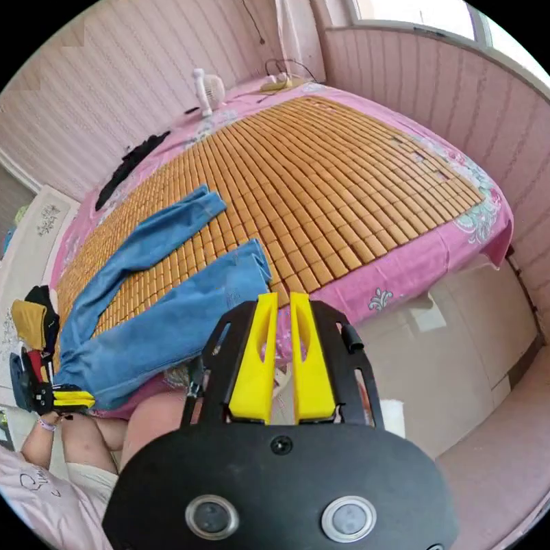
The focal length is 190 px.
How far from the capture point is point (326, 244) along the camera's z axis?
0.342 m

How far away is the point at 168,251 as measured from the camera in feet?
1.553

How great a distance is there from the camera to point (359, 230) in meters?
0.333

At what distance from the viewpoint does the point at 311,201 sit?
0.397 m

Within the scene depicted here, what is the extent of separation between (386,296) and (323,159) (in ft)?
1.242

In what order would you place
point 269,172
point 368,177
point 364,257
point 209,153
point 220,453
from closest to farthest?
point 220,453
point 364,257
point 368,177
point 269,172
point 209,153

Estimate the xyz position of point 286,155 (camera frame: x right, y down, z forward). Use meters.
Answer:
(0.031, -0.349, 0.507)

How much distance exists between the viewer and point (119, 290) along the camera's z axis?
512 mm

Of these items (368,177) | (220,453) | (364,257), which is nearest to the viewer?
(220,453)

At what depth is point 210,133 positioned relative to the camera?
0.797 metres

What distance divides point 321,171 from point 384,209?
0.187 meters

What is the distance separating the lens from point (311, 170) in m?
0.441

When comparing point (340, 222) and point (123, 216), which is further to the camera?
point (123, 216)

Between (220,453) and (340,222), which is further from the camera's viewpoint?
(340,222)

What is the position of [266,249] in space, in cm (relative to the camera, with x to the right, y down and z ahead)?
(-1.7, -5.1, 38.3)

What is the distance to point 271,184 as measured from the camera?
0.463 metres

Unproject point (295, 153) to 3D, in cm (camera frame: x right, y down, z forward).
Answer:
(5.6, -35.7, 50.2)

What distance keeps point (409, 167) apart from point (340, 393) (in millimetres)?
540

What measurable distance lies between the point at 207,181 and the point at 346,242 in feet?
1.630

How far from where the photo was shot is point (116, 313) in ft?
1.560

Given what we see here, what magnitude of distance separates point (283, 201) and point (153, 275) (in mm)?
389

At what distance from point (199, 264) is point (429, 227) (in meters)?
0.490

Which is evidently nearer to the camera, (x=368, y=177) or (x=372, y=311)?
(x=372, y=311)
